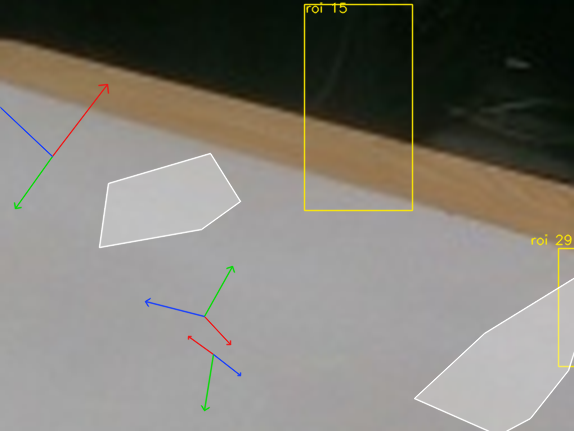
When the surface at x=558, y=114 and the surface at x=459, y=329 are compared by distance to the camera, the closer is the surface at x=459, y=329.
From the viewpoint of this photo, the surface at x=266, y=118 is 23 inches away.
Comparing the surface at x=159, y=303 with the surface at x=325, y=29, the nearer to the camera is the surface at x=159, y=303.
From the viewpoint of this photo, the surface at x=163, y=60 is 68 inches away.
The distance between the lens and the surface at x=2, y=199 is 18 inches.
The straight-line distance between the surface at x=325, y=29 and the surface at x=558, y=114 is 29 inches.
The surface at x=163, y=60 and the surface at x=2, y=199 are 51 inches apart.
